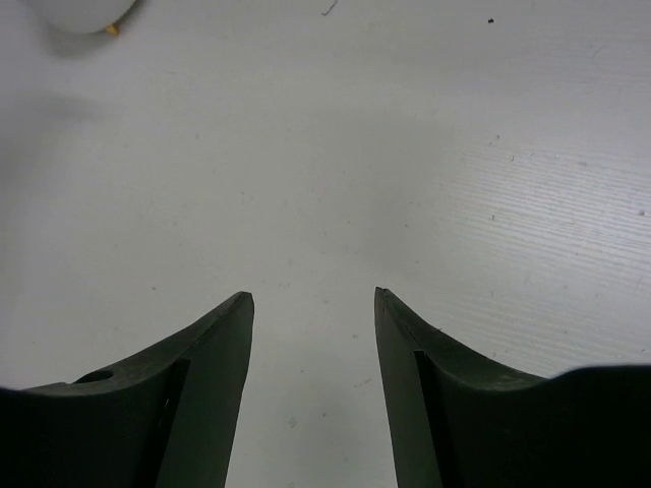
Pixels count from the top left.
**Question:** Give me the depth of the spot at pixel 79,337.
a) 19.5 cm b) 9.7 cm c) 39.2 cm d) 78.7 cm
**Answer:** c)

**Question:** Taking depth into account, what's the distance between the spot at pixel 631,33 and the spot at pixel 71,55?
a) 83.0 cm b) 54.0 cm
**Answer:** b)

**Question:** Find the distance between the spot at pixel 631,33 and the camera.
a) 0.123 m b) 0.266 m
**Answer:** b)

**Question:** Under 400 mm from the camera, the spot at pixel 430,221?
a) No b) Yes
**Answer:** b)

